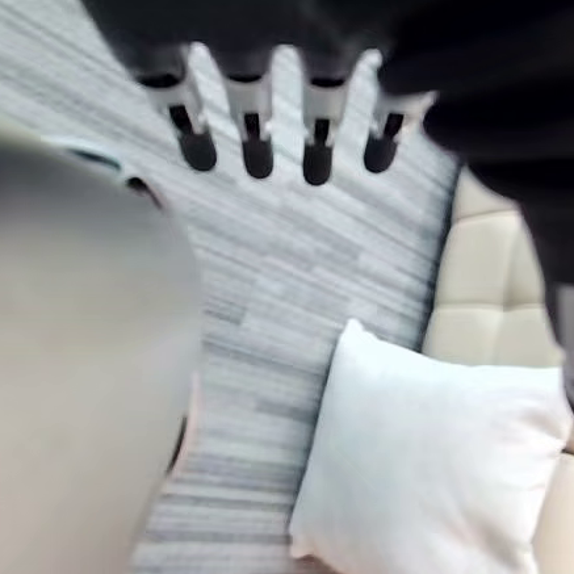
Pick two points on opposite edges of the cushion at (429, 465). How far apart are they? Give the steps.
Physical span ~ 31.9 cm
Edges: (315, 438), (543, 493)
Span in the image = sqrt((543 - 315)**2 + (493 - 438)**2) = 235 px
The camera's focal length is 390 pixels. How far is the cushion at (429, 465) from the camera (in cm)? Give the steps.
Depth = focal length * physical span / span in the image = 390 * 31.9 / 235 = 52.9 cm
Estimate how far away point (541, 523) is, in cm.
50.4
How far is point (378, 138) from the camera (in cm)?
15.9
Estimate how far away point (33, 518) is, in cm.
12.8
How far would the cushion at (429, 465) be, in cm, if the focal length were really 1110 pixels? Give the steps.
Depth = focal length * physical span / span in the image = 1110 * 31.9 / 235 = 150.7 cm
